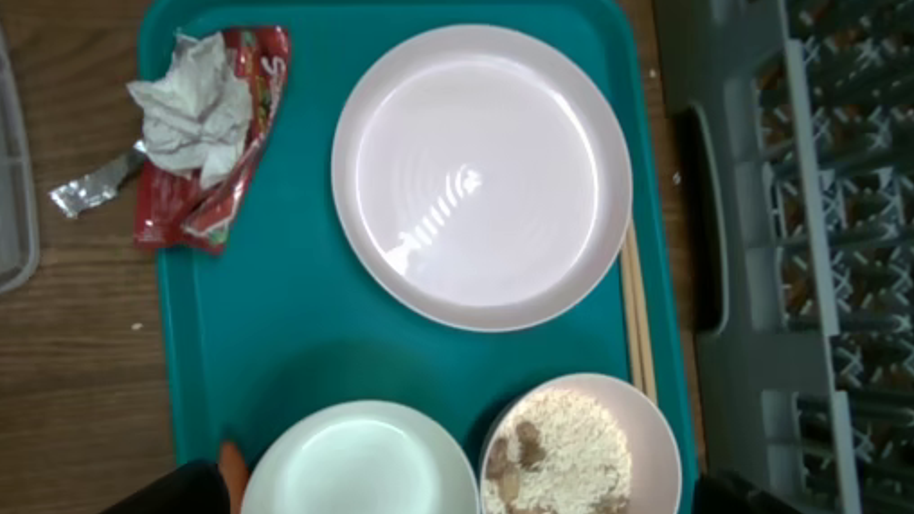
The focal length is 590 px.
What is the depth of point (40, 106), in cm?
31.9
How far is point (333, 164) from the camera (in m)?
0.333
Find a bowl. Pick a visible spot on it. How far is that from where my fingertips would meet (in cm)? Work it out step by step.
Where the fingertips would meet: at (456, 492), depth ~ 9.5 cm
Bowl: at (362, 502), depth ~ 33.2 cm
Forward = object depth - fingertip depth = 33.2 - 9.5 = 23.7 cm
Right of the fingertips ~ -5.6 cm
Down from the fingertips ~ 9.0 cm
Total distance = sqrt(forward**2 + right**2 + down**2) = sqrt(23.7**2 + (-5.6)**2 + 9.0**2) = 26.0 cm
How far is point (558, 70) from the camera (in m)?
0.374
